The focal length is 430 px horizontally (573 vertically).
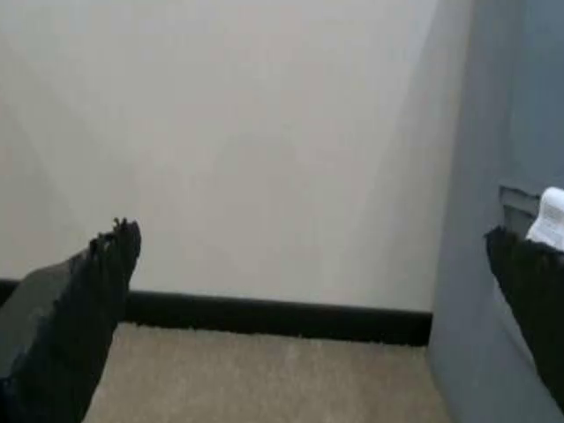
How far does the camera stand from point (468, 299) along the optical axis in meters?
0.573

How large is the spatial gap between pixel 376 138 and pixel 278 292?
257mm

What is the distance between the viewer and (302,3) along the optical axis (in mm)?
655

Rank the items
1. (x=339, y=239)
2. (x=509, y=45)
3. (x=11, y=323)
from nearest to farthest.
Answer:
(x=11, y=323) < (x=509, y=45) < (x=339, y=239)

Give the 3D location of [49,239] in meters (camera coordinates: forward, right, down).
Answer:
(0.729, -0.396, 0.037)

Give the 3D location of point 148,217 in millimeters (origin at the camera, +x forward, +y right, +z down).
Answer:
(722, -224, 8)

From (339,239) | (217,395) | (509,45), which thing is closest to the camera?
(509,45)

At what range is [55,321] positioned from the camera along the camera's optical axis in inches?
3.25

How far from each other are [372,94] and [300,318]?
0.308 metres

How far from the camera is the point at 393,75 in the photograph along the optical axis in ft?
2.213

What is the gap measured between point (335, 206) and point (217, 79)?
9.60 inches

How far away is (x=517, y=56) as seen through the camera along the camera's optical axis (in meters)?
0.511

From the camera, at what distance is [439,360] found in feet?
2.202

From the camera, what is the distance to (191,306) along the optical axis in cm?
74.6

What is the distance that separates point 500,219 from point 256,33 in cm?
39.7

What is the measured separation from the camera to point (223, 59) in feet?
2.204

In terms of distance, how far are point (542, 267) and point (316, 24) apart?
0.601 m

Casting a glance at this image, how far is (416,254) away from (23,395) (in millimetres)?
719

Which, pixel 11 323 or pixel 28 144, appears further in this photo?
pixel 28 144

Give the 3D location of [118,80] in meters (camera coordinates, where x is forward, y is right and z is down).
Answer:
(0.678, -0.255, -0.153)

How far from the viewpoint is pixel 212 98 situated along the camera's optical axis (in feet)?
2.244

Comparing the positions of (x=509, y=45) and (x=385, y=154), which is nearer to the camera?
(x=509, y=45)

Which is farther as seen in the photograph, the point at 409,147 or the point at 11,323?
the point at 409,147
